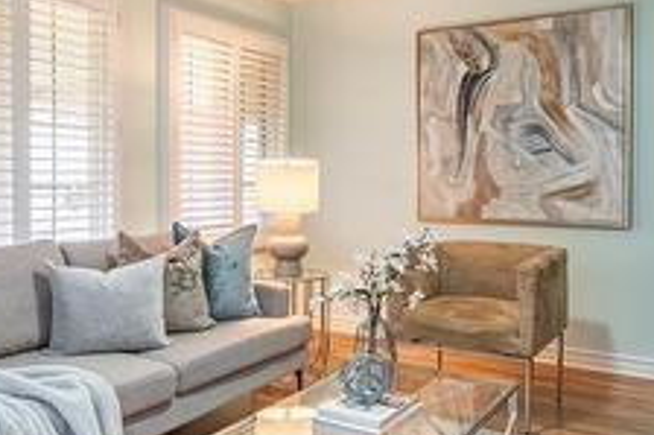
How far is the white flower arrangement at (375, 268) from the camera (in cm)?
221.1
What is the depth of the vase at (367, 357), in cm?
216.2
